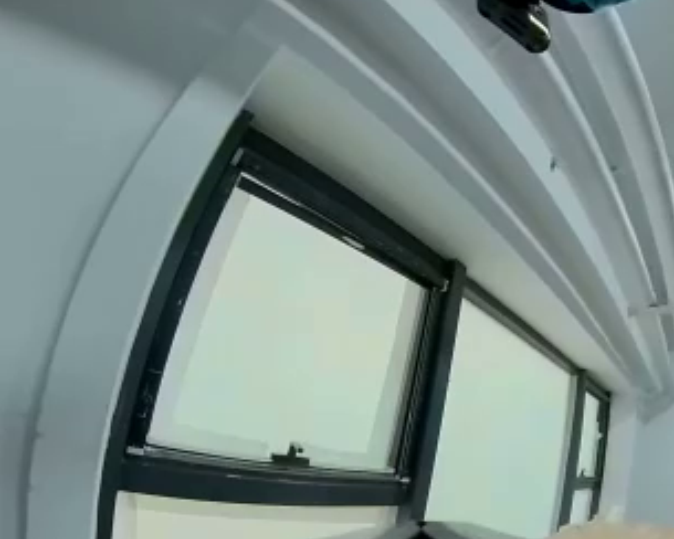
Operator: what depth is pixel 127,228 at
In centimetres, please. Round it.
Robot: 48 cm
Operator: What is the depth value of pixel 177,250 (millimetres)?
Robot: 762 mm
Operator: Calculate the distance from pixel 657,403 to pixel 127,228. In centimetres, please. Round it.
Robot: 442 cm
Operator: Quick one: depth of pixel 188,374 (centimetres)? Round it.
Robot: 81 cm
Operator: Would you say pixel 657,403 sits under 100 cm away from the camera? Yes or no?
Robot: no
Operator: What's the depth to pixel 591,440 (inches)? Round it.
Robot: 82 in
